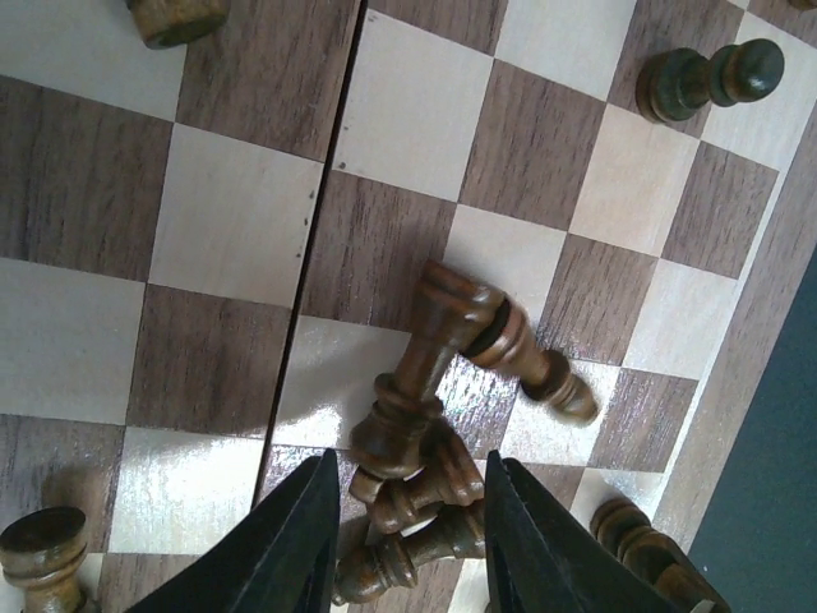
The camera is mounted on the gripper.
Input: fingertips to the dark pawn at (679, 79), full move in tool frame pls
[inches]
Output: right 2.2 / up 2.7 / forward 1.8
